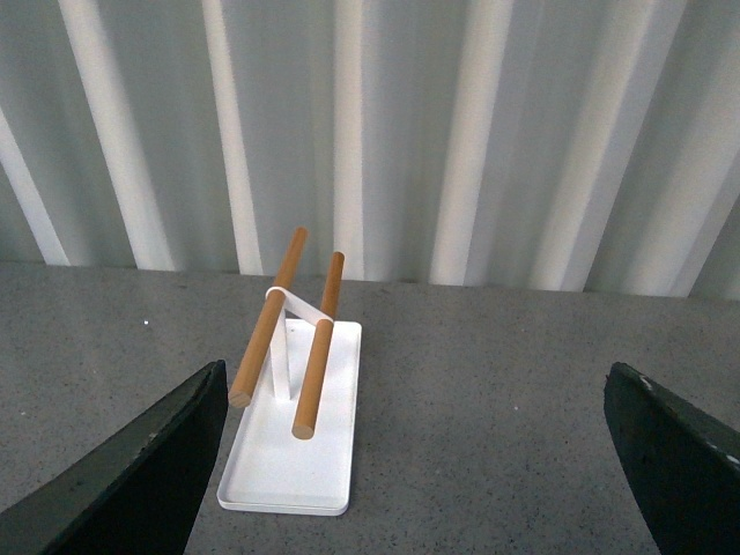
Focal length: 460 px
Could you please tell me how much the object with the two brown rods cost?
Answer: I'm sorry, but its price can't be told from the photo.
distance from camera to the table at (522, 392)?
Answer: 503 millimetres
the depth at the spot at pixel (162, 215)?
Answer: 643 millimetres
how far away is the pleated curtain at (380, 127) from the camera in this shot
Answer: 567 millimetres
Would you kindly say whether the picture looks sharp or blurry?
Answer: It looks mostly sharp.
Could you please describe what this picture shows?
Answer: A white object with a flat base and two brown rods rests on a dark grey surface in front of a grey pleated backdrop, with black gripper fingers at the left and right edges.
